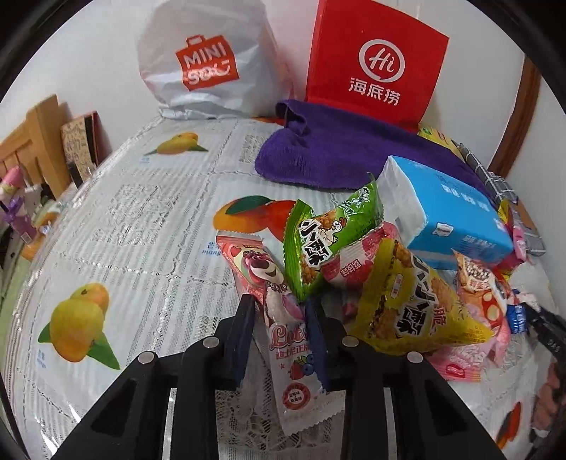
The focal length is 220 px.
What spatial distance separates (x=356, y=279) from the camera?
0.107 m

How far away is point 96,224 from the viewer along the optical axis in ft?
0.485

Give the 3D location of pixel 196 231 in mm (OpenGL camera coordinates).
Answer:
(-63, 11, -156)

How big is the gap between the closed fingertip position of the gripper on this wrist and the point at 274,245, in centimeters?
4.4

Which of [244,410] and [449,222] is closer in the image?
[244,410]

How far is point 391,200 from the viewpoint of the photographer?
0.538ft

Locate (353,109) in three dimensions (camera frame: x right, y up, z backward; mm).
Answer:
(133, 242, -313)

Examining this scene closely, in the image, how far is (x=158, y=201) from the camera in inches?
6.81

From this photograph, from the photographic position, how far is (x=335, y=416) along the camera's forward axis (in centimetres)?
8.4

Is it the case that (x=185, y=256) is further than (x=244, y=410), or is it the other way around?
(x=185, y=256)

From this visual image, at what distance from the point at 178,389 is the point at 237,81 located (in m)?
0.358

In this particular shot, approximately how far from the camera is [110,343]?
0.093 m

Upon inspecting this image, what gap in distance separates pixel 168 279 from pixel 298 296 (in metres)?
0.084

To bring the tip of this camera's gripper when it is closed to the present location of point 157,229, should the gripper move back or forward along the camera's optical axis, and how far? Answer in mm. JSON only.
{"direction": "forward", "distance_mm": 23}

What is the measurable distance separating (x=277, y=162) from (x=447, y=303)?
0.175m

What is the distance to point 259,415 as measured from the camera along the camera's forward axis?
8.3cm

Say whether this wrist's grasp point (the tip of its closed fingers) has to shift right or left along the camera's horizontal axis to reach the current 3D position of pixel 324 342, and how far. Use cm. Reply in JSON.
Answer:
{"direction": "right", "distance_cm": 1.8}

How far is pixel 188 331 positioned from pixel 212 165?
0.568 ft

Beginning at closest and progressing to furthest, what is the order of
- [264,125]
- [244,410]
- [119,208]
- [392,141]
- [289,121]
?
1. [244,410]
2. [119,208]
3. [289,121]
4. [264,125]
5. [392,141]

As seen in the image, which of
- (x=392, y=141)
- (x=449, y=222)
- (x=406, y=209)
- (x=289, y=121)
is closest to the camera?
(x=449, y=222)

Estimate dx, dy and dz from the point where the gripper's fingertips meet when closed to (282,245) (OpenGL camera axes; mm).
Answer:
(3, 35, -28)

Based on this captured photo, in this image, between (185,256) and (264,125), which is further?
(264,125)

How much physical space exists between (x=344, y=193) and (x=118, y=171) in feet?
0.864

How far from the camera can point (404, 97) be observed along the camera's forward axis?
10.64 inches

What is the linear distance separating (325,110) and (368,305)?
33.4 centimetres

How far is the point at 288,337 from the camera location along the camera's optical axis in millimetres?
98

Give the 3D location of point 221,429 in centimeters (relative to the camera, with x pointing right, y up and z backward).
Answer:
(-2.8, -9.0, -7.6)
